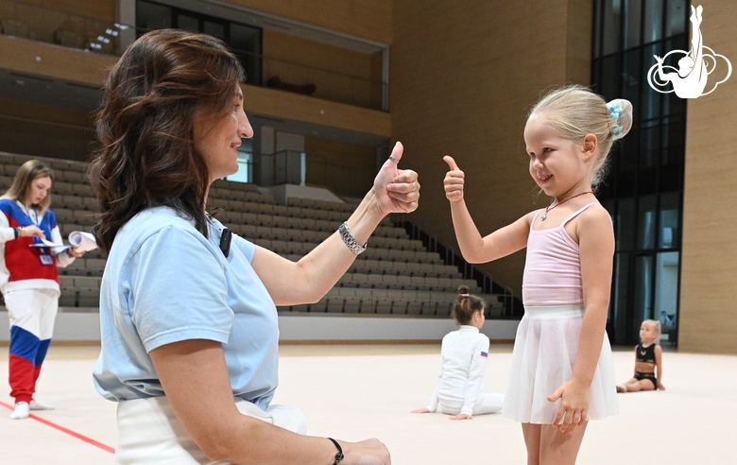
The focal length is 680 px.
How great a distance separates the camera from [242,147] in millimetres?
17531

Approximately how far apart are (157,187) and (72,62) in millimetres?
14990

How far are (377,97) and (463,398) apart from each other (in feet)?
52.0

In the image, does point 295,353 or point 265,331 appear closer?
point 265,331

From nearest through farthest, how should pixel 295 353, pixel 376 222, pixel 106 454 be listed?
1. pixel 376 222
2. pixel 106 454
3. pixel 295 353

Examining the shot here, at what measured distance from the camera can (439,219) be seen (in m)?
17.5

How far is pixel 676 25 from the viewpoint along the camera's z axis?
13711 millimetres

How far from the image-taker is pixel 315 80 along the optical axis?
728 inches

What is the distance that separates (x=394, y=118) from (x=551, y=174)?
17280 mm

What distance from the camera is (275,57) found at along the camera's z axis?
62.0ft

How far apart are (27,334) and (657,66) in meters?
13.4

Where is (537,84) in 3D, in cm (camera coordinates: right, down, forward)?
(380, -333, 1533)

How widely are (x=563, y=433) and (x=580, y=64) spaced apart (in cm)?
1452

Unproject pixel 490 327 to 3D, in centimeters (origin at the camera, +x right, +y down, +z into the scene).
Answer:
(243, 189, 1350)

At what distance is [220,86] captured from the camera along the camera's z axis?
1.16 meters

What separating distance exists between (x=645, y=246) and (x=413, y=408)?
11010mm

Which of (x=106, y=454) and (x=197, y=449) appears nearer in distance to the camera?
(x=197, y=449)

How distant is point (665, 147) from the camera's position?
13.9 metres

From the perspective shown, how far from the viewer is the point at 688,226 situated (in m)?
12.6

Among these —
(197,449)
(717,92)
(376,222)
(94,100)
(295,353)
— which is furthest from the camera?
(94,100)

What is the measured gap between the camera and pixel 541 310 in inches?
73.1

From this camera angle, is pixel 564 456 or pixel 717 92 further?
pixel 717 92

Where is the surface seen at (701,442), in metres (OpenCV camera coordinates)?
(1.76, 1.11, 3.59)
